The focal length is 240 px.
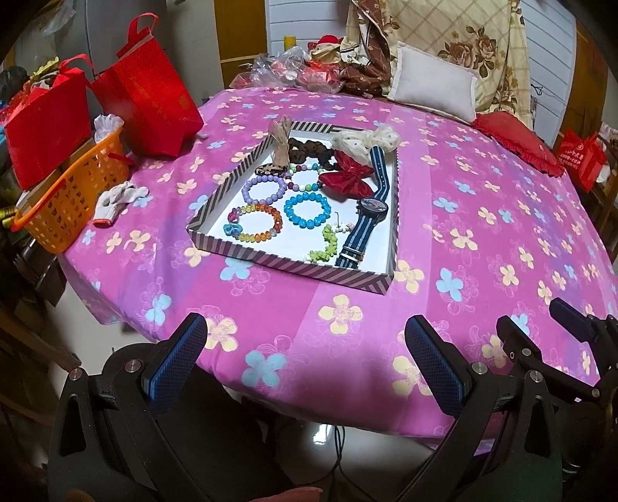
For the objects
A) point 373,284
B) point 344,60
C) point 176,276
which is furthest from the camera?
point 344,60

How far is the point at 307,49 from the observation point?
0.923 metres

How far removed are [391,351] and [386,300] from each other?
0.054 m

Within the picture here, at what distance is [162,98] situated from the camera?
0.321m

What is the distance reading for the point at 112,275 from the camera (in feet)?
0.815

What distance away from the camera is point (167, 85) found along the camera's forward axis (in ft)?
1.042

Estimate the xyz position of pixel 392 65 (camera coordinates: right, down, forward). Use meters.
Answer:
(0.403, -0.872, 0.796)

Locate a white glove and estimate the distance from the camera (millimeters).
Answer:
[116, 199], 314 millimeters

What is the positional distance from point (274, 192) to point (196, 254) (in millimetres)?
143

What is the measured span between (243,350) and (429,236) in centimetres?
25.8

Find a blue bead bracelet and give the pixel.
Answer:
(308, 211)

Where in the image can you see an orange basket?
(66,201)

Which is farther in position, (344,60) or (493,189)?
(344,60)

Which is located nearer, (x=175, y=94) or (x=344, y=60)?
(x=175, y=94)

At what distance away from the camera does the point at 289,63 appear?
827 mm

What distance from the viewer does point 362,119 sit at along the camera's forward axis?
1.784 feet

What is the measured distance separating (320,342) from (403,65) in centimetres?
118.1

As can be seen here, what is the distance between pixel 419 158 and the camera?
16.27 inches

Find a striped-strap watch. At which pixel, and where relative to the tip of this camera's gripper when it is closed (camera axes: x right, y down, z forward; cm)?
(372, 207), offset (8.5, -9.2, 16.0)

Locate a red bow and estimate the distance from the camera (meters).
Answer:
(346, 178), 0.316 meters

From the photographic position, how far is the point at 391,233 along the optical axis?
0.277m

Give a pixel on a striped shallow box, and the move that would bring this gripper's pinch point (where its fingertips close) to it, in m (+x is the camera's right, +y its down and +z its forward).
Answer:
(294,270), offset (-0.011, -0.016, 0.110)

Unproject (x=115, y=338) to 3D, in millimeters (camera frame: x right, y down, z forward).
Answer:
(-728, 330, 647)
